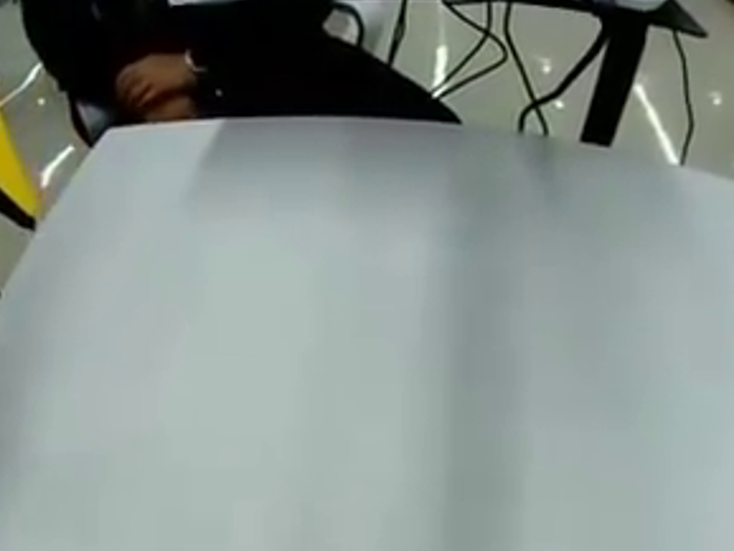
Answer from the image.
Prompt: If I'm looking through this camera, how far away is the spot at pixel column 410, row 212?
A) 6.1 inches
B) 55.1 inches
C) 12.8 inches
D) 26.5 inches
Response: C

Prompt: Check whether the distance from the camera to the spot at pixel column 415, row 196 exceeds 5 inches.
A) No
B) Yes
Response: B

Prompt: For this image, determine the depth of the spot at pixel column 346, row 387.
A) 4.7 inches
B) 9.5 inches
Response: B

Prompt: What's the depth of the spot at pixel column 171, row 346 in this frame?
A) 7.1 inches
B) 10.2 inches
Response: B

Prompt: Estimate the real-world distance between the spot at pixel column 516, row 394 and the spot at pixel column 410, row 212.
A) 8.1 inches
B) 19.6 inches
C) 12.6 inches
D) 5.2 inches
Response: D

